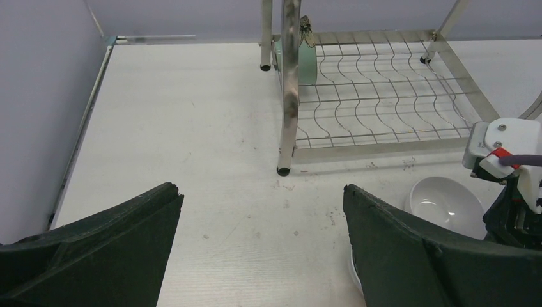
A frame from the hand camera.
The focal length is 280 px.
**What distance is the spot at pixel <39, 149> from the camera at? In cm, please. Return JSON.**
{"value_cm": 44.8}

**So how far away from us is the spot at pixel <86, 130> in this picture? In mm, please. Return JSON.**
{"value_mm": 508}

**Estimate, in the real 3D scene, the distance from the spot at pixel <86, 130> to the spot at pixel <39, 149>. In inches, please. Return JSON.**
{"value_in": 3.1}

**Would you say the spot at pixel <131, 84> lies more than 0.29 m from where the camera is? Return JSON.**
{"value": true}

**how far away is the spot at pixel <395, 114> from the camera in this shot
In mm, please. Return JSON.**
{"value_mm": 559}

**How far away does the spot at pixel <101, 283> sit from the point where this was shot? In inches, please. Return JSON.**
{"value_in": 3.2}

